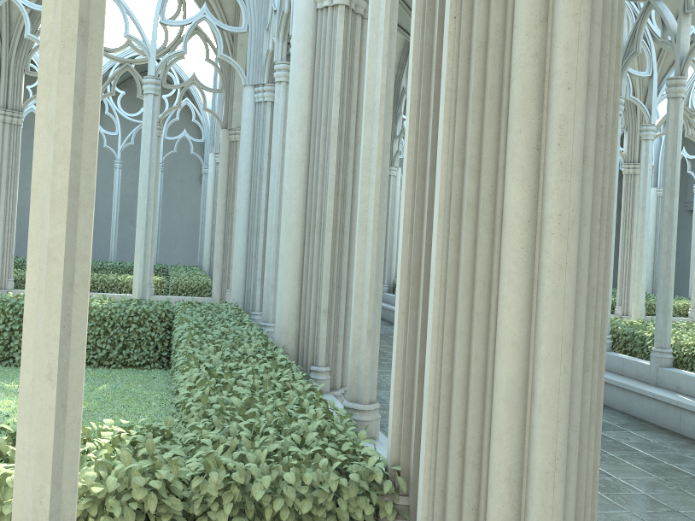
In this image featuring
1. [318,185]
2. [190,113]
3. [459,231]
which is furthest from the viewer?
[190,113]

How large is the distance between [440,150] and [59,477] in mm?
1727

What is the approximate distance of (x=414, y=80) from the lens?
3164mm

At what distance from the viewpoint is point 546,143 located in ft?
8.59

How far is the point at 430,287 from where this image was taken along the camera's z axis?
2.81 metres

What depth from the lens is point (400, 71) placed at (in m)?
20.3

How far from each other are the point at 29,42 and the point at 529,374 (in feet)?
47.5

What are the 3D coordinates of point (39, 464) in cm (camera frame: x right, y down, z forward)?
(-99, 65, 241)

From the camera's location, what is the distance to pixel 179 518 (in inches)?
117

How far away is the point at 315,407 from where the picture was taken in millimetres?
4360

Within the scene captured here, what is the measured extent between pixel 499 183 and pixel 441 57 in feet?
2.35

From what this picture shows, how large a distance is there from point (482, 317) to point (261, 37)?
8.89 m

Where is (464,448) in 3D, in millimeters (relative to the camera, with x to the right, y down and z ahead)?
(415, 671, 2744)

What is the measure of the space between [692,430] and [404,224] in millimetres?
6362

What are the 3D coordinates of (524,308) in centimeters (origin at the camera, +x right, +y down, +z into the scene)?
(61, 16, 264)

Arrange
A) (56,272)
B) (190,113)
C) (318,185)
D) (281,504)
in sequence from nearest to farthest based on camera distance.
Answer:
(56,272) < (281,504) < (318,185) < (190,113)

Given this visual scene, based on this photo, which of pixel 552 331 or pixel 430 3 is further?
pixel 430 3

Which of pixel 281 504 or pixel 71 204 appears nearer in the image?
pixel 71 204

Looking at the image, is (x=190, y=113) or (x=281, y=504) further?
(x=190, y=113)

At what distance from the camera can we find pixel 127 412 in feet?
24.0

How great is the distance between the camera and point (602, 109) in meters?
2.80

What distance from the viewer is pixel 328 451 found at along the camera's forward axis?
3.30m

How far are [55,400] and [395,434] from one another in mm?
1406
